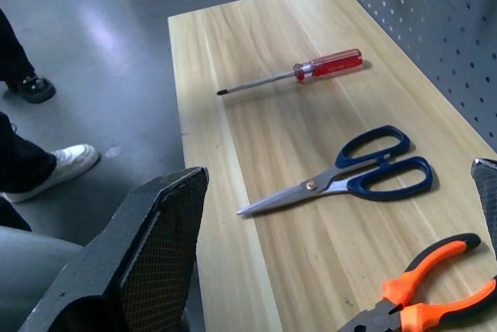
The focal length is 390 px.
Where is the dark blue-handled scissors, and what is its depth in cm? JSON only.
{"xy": [323, 183], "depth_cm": 36.2}
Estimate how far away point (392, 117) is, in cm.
42.3
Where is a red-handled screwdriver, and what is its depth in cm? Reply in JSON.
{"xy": [349, 59], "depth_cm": 48.6}
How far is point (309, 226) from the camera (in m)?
0.340
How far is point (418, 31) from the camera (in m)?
0.450
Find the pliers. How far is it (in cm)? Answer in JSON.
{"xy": [391, 315], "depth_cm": 27.2}
